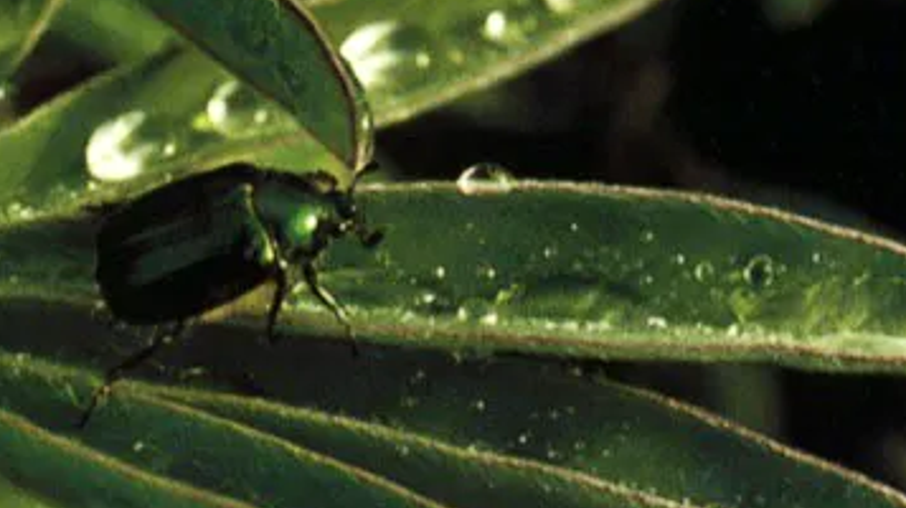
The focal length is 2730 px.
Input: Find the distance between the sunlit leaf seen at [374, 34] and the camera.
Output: 11.4 cm.
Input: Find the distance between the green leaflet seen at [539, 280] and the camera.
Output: 10.6 cm.
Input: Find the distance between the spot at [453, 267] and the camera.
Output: 10.7 cm.
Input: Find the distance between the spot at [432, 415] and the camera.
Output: 10.7 cm.
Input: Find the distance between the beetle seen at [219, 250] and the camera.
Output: 10.4 cm.
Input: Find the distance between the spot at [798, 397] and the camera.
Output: 13.8 cm.
